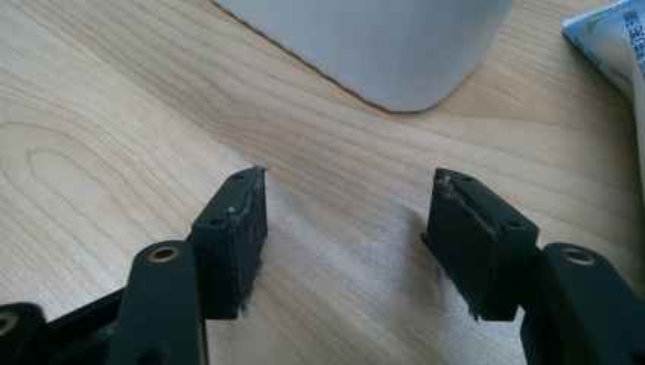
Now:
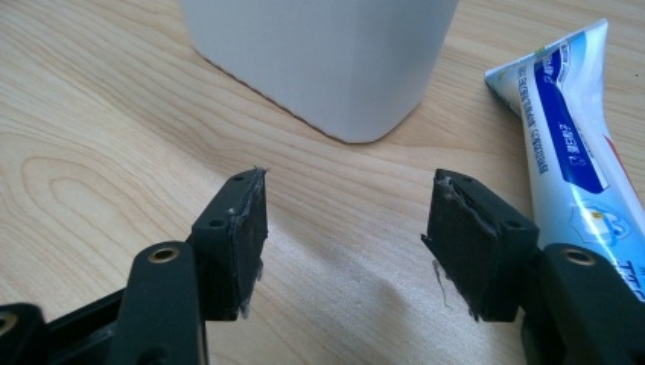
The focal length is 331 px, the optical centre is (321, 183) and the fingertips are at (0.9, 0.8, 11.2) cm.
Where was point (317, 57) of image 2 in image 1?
out of view
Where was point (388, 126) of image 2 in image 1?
[441, 94]
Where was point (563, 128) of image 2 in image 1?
out of view
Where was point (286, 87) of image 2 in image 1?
[314, 44]
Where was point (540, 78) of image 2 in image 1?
out of view
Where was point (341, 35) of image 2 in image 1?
out of view
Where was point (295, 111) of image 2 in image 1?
[325, 70]
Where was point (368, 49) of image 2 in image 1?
out of view
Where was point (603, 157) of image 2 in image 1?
out of view
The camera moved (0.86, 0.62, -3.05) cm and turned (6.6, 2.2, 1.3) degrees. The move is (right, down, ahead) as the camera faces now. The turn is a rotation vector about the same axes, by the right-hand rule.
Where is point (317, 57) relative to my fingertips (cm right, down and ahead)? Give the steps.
In image 1: out of view, so can't triangulate
Estimated depth ~ 13.4 cm
Right of the camera = (x - centre x) * depth / focal length = (317 - 321) * 13.4 / 331 = -0.2 cm
Down from the camera = (y - centre y) * depth / focal length = (57 - 183) * 13.4 / 331 = -5.1 cm
Offset = (right, down, depth) - fingertips = (-0.2, -5.1, 13.4) - (0.9, 0.8, 11.2) = (-1.1, -5.9, 2.2) cm
Would the fingertips close on that exact spot? no
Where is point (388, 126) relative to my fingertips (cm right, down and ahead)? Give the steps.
In image 1: (441, 94)
Lens distortion: small
Without the rotation = (441, 94) rotated by (-6.6, -2.2, -1.3) degrees = (423, 132)
Shift in x = 423 - 388 = 35 px
Pixels from centre = 423 - 321 = 102 px
Depth = (focal length * move right - pixels from centre * move ahead) / shift = (331 * 0.86 - 102 * (-3.05)) / 35 = (284.66 - (-311.1)) / 35 = 595.76 / 35 = 17.0 cm
Right of the camera = (x - centre x) * depth / focal length = (388 - 321) * 17.0 / 331 = 3.4 cm
Down from the camera = (y - centre y) * depth / focal length = (126 - 183) * 17.0 / 331 = -2.9 cm
Offset = (right, down, depth) - fingertips = (3.4, -2.9, 17.0) - (0.9, 0.8, 11.2) = (2.5, -3.7, 5.8) cm
Would the fingertips close on that exact spot? no
